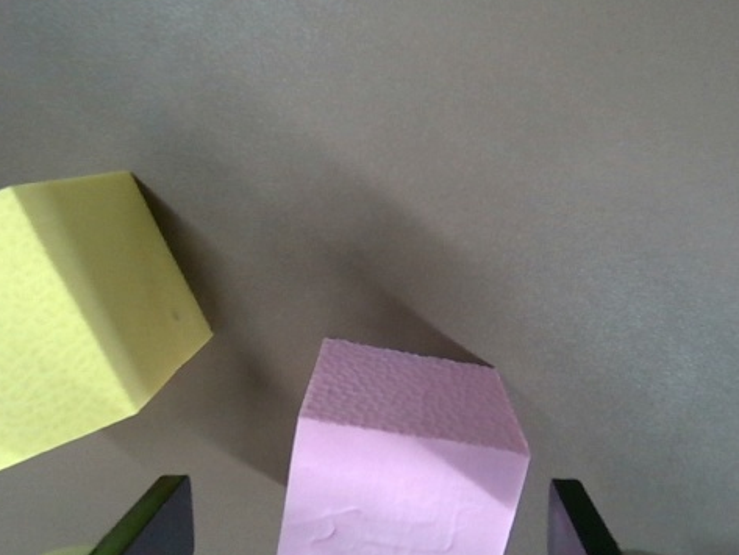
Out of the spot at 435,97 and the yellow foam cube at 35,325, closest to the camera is the yellow foam cube at 35,325.
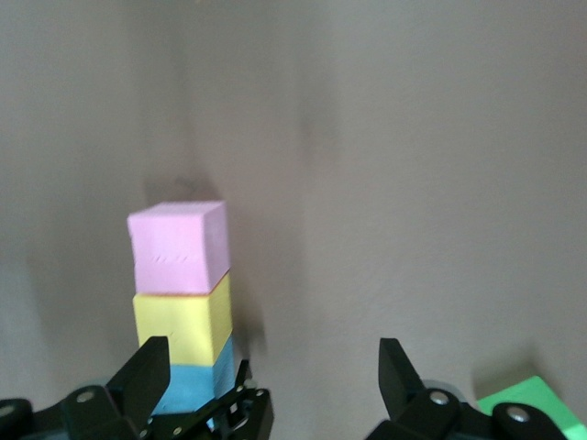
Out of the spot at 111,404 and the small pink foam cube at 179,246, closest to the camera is the spot at 111,404.
